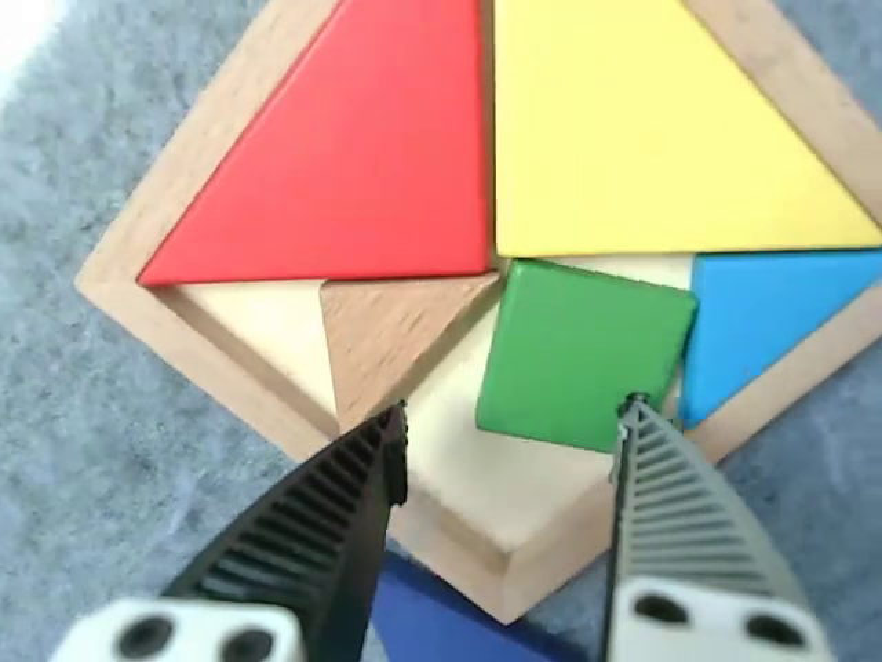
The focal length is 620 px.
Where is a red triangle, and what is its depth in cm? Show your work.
Location: (359, 152)
Edge pixels: (308, 48), (316, 277)
Size in pixels = sqrt((316 - 308)^2 + (277 - 48)^2) = 229 px
Real size: about 4.4 cm
Depth = focal length * real size / size in pixels = 620 * 4.4 / 229 = 11.9 cm
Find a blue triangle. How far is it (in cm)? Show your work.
Location: (764, 324)
Edge pixels: (718, 255), (792, 348)
Size in pixels = sqrt((792 - 718)^2 + (348 - 255)^2) = 119 px
Real size: about 2.5 cm
Depth = focal length * real size / size in pixels = 620 * 2.5 / 119 = 13.0 cm
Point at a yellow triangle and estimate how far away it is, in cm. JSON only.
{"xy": [648, 123], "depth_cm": 11.8}
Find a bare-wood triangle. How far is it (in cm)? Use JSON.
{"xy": [393, 331], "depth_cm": 13.7}
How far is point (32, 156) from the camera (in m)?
0.137
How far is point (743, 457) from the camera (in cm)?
14.1
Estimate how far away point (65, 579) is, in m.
0.176
